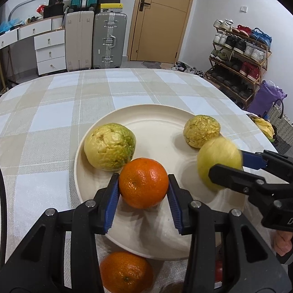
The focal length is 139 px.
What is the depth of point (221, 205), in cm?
12.9
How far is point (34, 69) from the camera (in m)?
1.255
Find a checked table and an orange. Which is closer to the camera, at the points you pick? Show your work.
Checked table: pixel (45, 108), depth ≈ 20.0 cm
Orange: pixel (143, 183), depth ≈ 9.5 cm
Comparison: 9.5 < 20.0
Closer: orange
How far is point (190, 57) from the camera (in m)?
1.847
